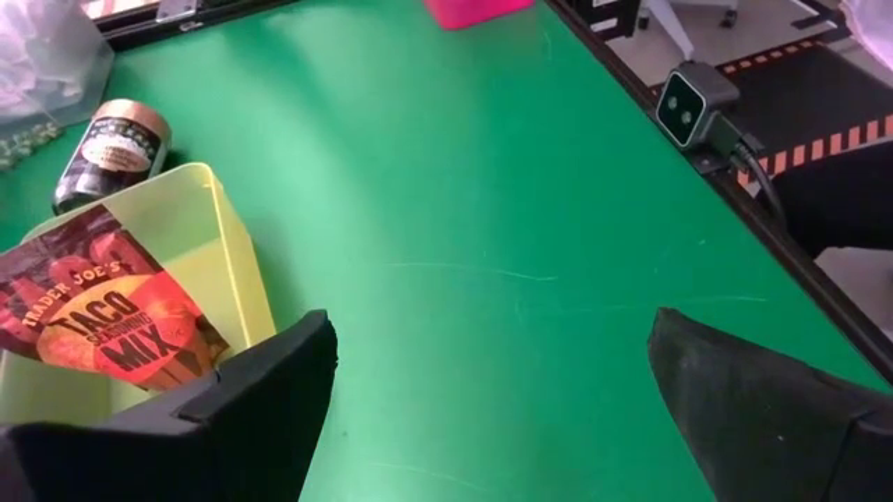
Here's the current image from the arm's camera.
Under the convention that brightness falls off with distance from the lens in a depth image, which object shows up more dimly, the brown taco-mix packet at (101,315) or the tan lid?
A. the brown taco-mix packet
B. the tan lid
B
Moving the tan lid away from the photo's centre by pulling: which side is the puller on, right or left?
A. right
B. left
B
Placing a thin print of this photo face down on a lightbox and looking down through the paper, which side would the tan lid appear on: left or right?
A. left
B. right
B
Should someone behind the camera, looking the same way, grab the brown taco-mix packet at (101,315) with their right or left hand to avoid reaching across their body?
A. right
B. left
B
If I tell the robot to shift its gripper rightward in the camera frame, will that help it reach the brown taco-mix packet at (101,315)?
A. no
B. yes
A
